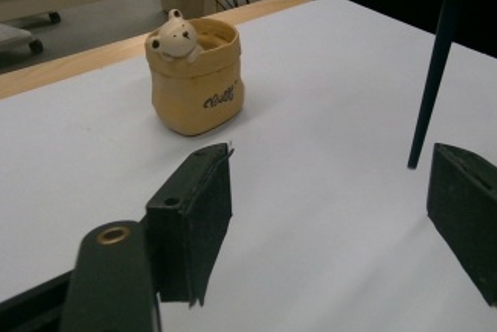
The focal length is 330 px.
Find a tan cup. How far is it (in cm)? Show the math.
Location: (198, 88)
Endpoints: (152, 82), (239, 70)
Size in the image = sqrt((239 - 152)^2 + (82 - 70)^2) = 88 px
Actual size ≈ 7.3 cm
Depth = focal length * actual size / size in the image = 330 * 7.3 / 88 = 27.4 cm
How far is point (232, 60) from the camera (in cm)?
28.1
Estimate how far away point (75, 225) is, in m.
0.229
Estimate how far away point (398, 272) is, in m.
0.215
